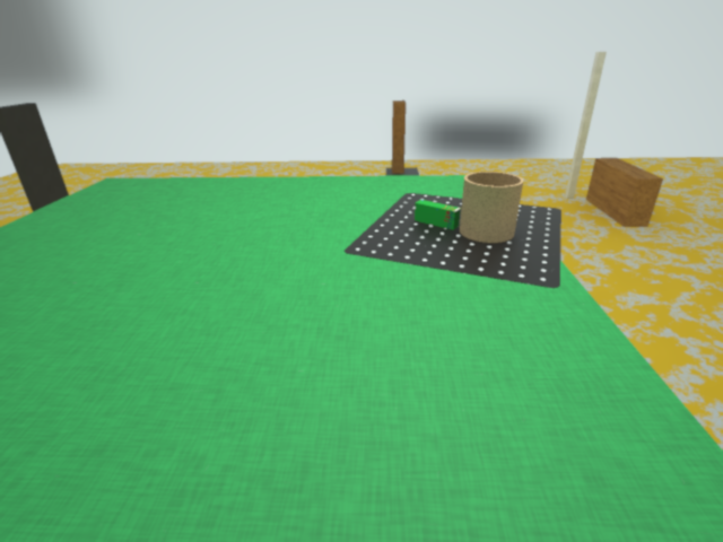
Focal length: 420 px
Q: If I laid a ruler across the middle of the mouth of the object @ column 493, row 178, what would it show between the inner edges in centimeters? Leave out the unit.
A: 8.5
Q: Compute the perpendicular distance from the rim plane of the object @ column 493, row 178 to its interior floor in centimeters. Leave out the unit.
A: 8.8
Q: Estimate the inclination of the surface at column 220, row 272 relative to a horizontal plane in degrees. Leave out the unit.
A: 0
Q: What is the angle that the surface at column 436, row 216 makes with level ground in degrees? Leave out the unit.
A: 90
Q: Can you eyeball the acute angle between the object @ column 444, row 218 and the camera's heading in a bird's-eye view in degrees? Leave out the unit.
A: 50
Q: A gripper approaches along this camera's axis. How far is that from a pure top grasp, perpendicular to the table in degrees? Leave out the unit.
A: 62
